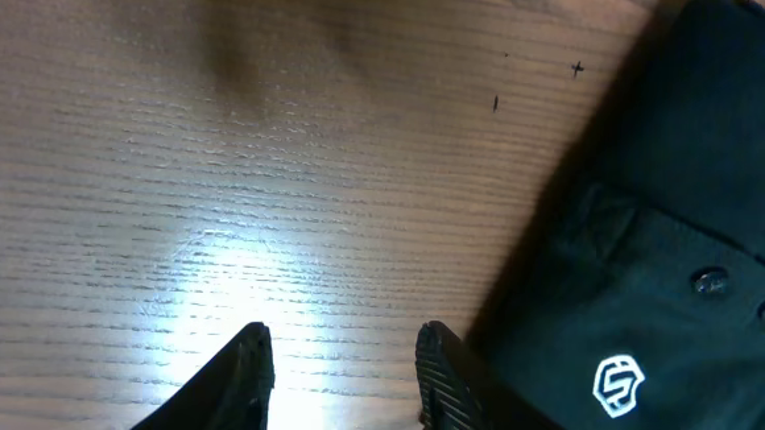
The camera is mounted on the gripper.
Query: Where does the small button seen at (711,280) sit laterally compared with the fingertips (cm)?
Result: right: 13.0 cm
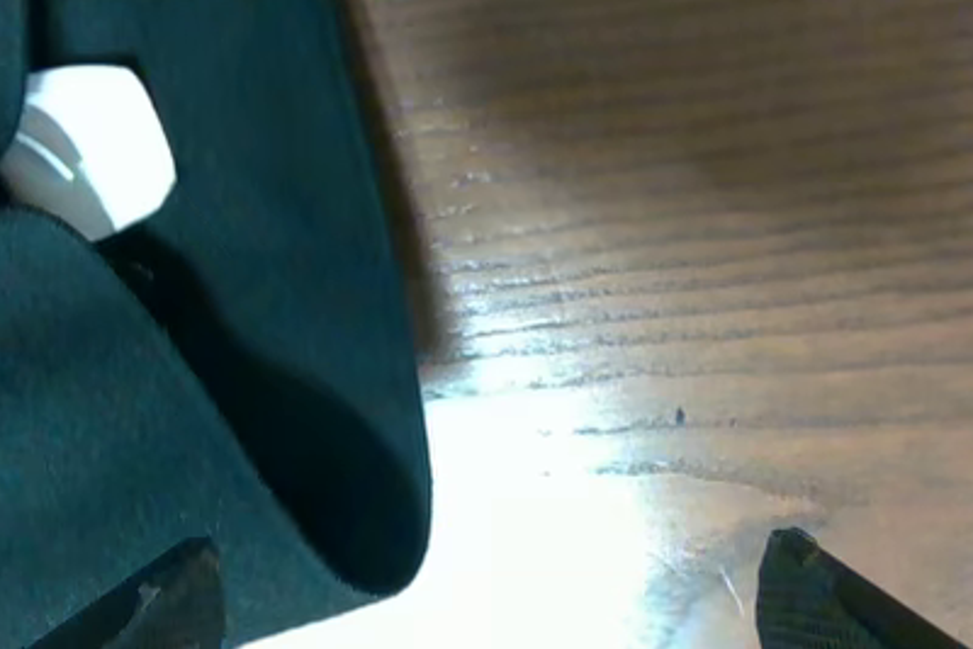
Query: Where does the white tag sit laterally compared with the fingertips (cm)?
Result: left: 7.7 cm
